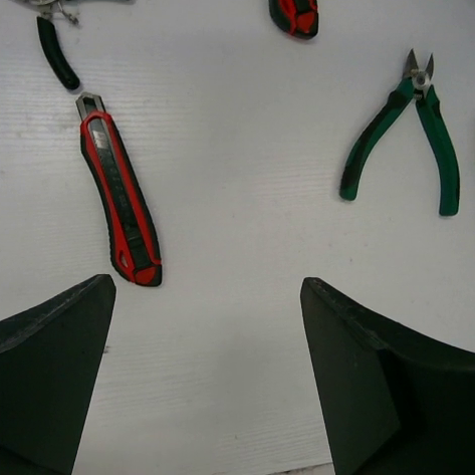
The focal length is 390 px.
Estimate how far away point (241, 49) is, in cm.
33.2
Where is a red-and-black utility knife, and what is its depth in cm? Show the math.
Pixel: (136, 254)
Edges: (92, 94), (144, 285)
Size in pixels = sqrt((144 - 92)^2 + (285 - 94)^2) = 198 px
Physical size: about 15.5 cm
Distance from the camera = focal length * physical size / size in pixels = 390 * 15.5 / 198 = 30.5 cm
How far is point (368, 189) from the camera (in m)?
0.360
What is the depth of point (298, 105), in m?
0.344
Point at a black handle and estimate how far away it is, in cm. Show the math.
Pixel: (63, 72)
Edges: (38, 17), (72, 89)
Size in pixels = sqrt((72 - 38)^2 + (89 - 17)^2) = 80 px
Physical size: about 5.9 cm
Distance from the camera = focal length * physical size / size in pixels = 390 * 5.9 / 80 = 28.8 cm
